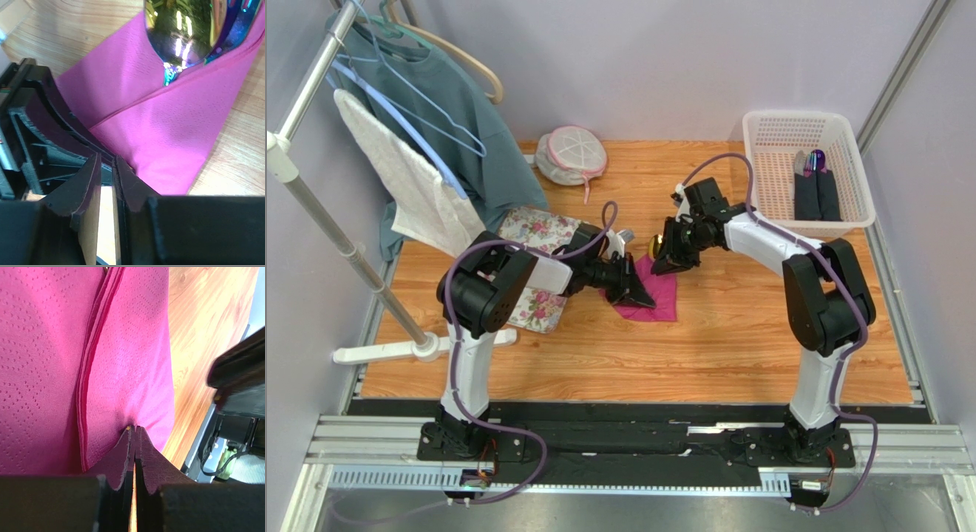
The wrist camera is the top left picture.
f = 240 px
### How far forward is the shiny gold spoon bowl near (181,33), measured from the fingertips along where the gripper points? Use cm. Tell me briefly.
Roughly 3.6 centimetres.

### The shiny gold spoon bowl near (181,33) - right of the hand or not? (Y/N)
Y.

